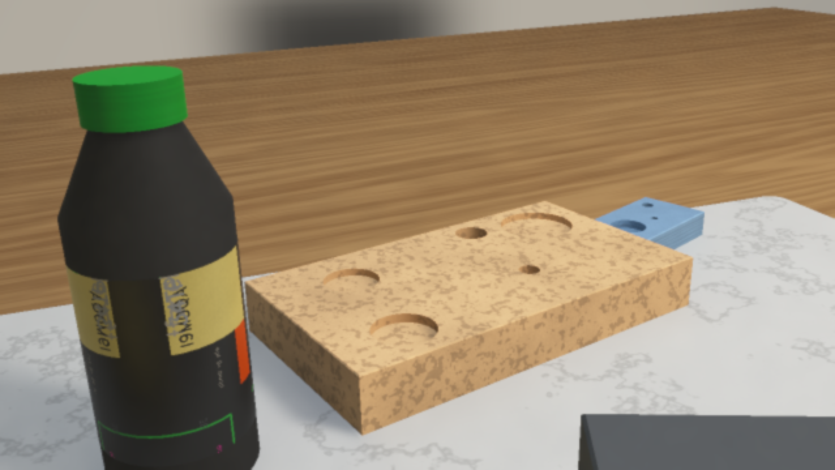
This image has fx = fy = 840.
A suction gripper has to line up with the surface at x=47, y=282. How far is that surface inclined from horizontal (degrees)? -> 0 degrees
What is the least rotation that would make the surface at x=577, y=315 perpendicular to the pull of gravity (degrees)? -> 90 degrees
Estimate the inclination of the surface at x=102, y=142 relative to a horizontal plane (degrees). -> 64 degrees
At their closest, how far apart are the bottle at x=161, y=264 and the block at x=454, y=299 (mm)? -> 30 mm
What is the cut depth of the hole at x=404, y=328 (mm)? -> 4 mm
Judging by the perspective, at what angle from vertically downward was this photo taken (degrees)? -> 69 degrees
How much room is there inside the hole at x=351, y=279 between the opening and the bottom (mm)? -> 3 mm
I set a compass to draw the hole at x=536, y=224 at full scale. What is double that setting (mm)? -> 36 mm
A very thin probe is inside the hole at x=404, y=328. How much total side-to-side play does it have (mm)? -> 26 mm
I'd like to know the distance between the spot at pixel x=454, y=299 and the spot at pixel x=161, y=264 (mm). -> 139 mm
